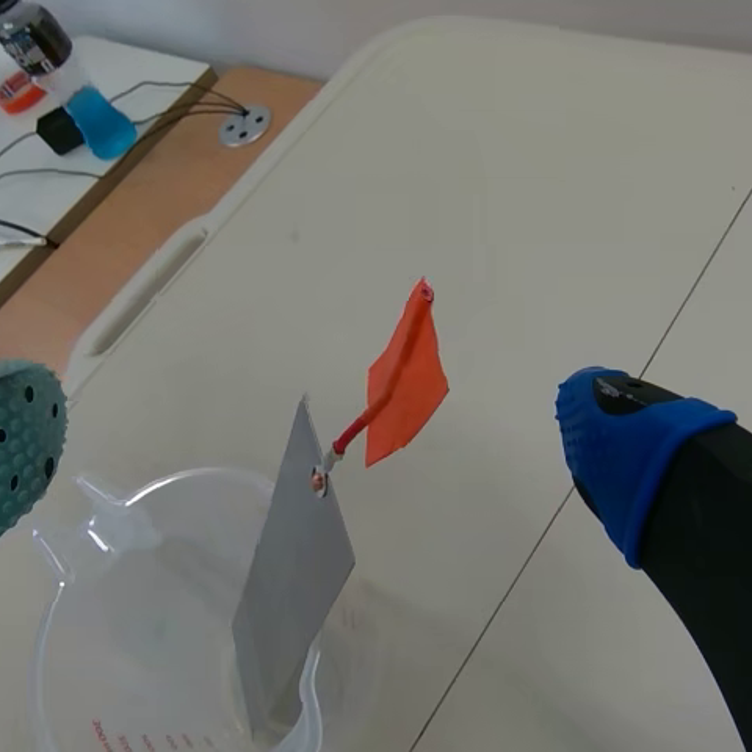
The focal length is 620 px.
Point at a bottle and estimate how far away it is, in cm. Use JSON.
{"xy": [30, 32], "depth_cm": 69.5}
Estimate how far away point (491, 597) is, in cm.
23.7
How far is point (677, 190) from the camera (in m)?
0.301
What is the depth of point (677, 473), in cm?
8.6
